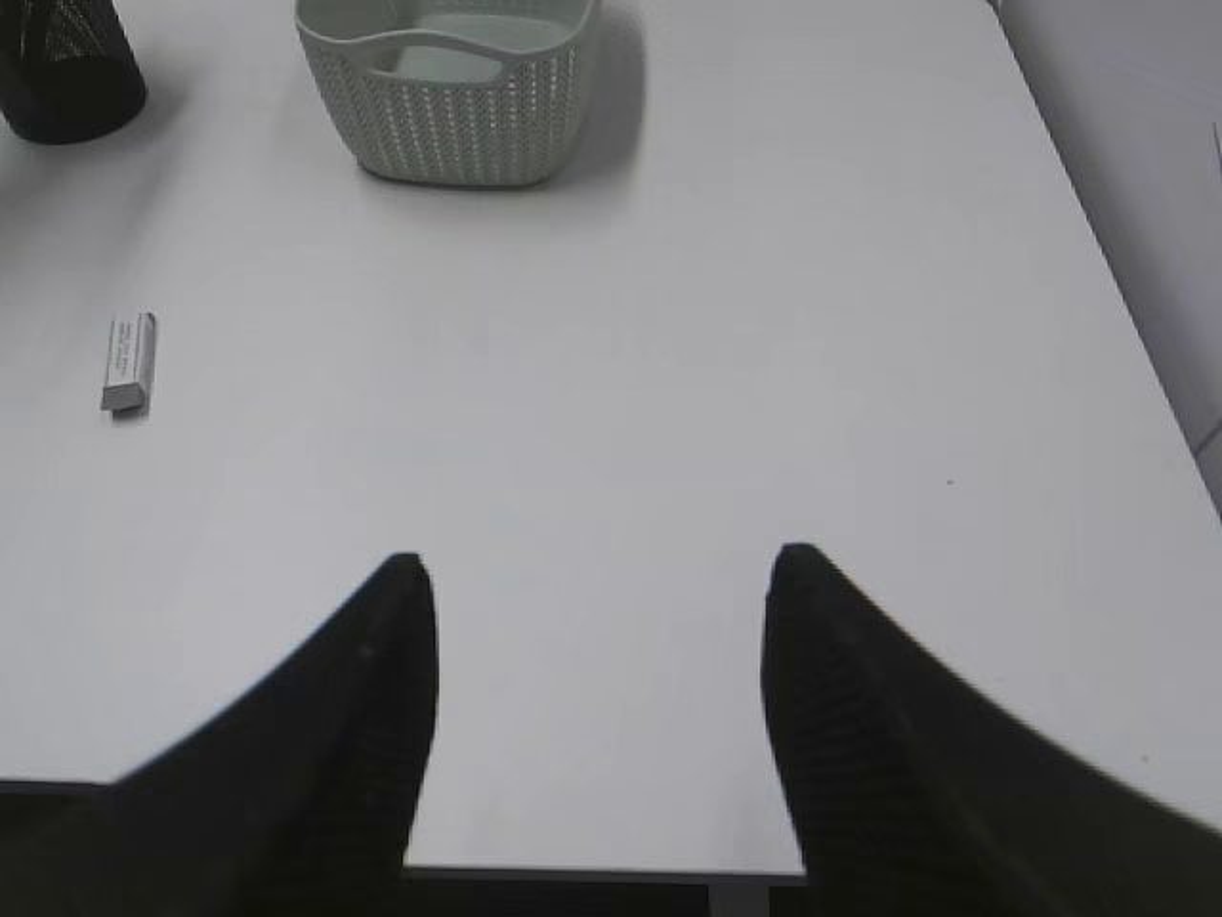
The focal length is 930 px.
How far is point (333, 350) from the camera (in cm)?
44.1
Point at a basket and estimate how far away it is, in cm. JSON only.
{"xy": [449, 85], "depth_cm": 45.6}
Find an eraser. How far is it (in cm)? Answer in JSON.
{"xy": [128, 360], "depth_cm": 42.2}
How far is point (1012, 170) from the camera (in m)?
0.533
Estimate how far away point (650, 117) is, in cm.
55.7
